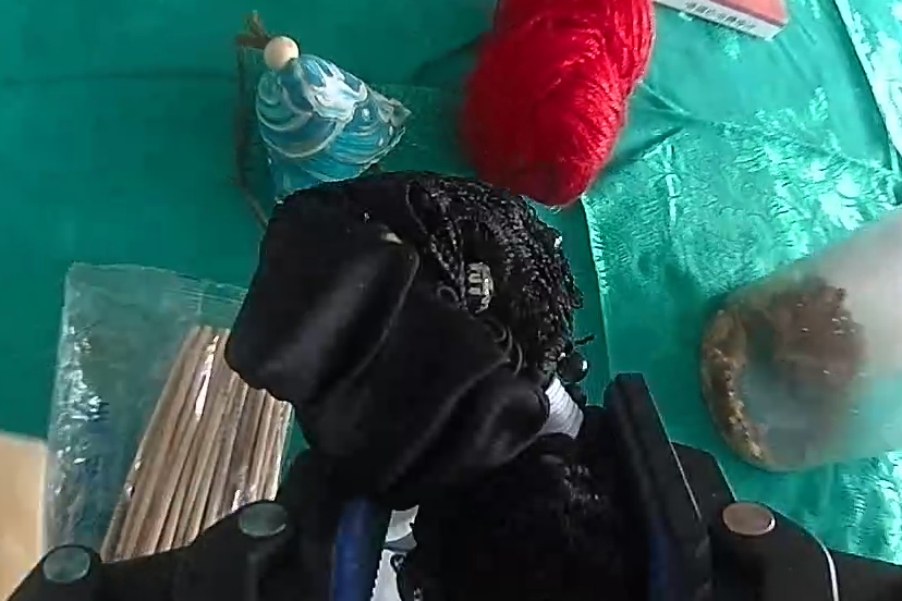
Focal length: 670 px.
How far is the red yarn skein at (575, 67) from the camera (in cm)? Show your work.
Actual span ≈ 5.4 cm
Endpoints: (489, 31), (633, 91)
Span in the image = sqrt((633 - 489)^2 + (91 - 31)^2) = 156 px
Distance from the camera = focal length * actual span / span in the image = 670 * 5.4 / 156 = 23.2 cm
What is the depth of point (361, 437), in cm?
8.8
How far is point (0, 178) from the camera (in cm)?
17.6
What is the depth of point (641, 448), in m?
0.093
